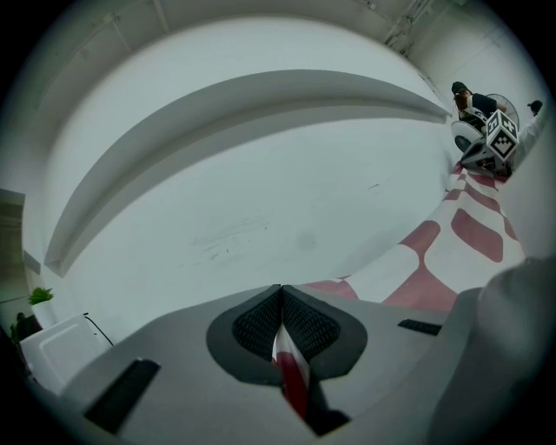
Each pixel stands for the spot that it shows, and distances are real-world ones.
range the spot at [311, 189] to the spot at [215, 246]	37 centimetres
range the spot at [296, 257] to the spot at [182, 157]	54 centimetres
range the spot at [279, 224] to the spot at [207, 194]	26 centimetres
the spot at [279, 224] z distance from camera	42 centimetres
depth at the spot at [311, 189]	44 centimetres
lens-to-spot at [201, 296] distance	37 centimetres
